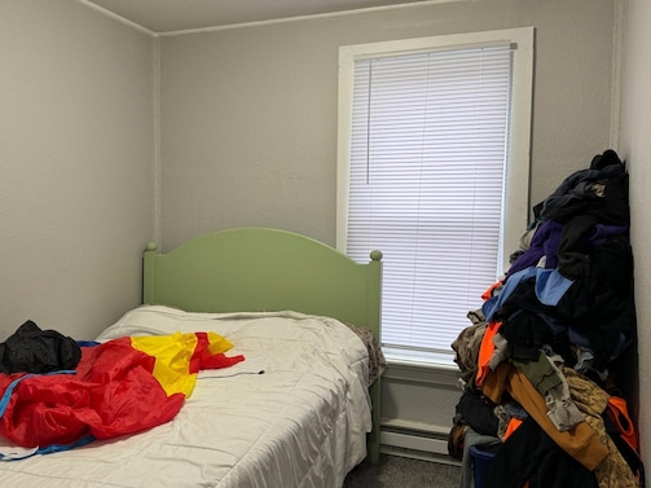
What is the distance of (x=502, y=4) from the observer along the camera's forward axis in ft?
9.04

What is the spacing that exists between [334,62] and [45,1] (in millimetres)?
1474

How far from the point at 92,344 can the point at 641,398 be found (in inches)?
88.5

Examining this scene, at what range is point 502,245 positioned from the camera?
2.79 meters

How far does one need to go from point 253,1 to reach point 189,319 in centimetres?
171

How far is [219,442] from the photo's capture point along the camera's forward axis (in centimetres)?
166

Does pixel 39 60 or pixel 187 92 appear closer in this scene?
pixel 39 60

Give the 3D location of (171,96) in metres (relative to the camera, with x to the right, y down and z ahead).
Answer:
(-0.96, -0.92, 3.38)

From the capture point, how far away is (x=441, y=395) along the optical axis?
2926 millimetres

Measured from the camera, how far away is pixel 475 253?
2852mm

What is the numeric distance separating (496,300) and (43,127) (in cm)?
218

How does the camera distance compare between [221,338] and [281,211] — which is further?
[281,211]

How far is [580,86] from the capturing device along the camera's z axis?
8.77 ft

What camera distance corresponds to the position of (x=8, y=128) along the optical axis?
2367mm

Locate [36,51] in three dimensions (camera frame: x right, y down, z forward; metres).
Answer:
(-1.36, -0.91, 2.51)

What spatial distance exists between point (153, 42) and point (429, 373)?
8.40 feet

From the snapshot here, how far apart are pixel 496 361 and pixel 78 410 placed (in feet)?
4.50

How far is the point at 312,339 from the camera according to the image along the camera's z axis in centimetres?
265

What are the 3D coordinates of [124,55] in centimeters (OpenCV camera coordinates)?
(-116, -110, 312)

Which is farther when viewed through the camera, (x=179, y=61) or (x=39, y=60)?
(x=179, y=61)

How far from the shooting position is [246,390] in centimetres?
213
